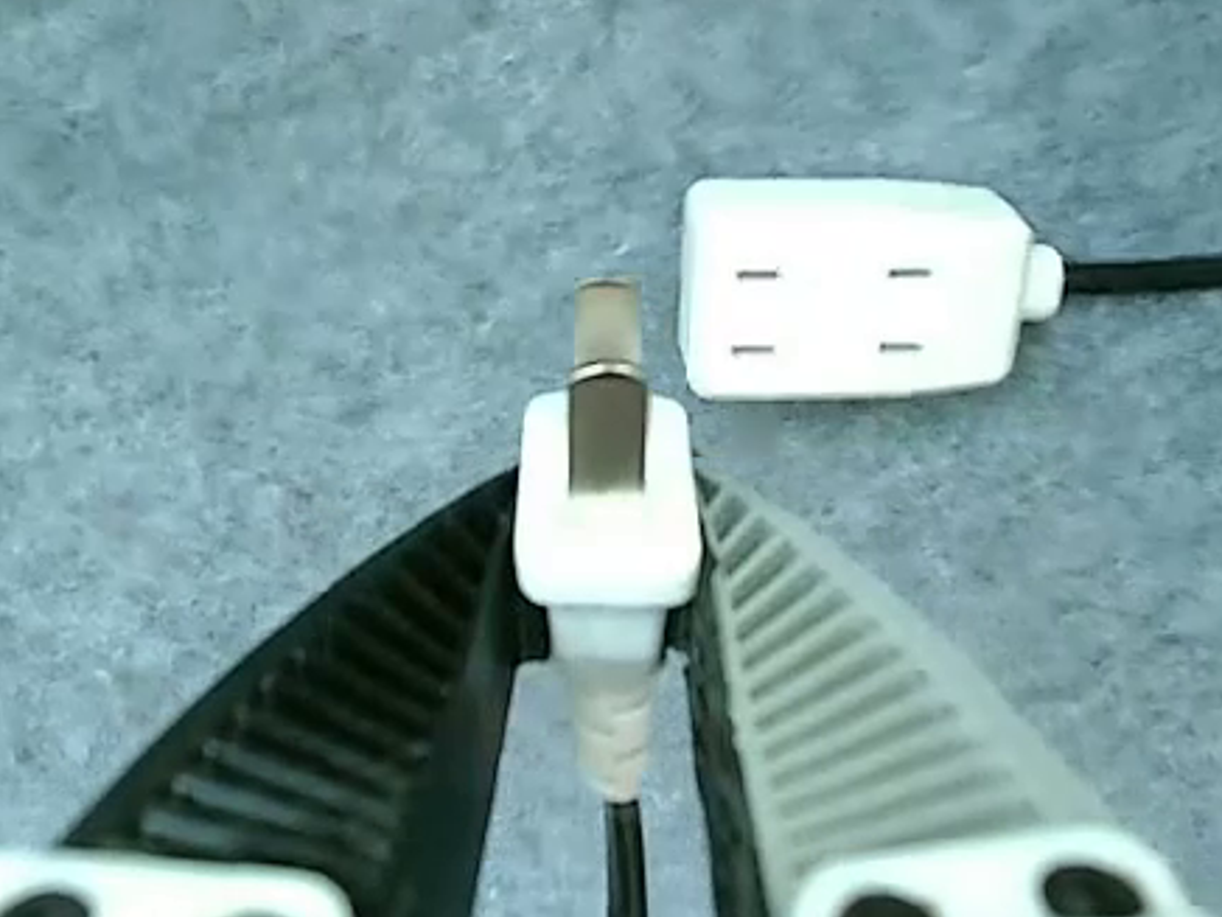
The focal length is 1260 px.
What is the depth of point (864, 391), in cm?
18.6
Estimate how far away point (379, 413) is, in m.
0.212
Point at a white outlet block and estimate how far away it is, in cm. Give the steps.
Location: (853, 290)
Opposite edges: (682, 290), (1060, 290)
Apparent span = 1060 - 682 = 378 px
Real span ≈ 5.8 cm
Depth = focal length · real span / apparent span = 1260 · 5.8 / 378 = 19.3 cm
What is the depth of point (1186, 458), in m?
0.214
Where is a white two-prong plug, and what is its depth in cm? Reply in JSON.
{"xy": [609, 517], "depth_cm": 11.7}
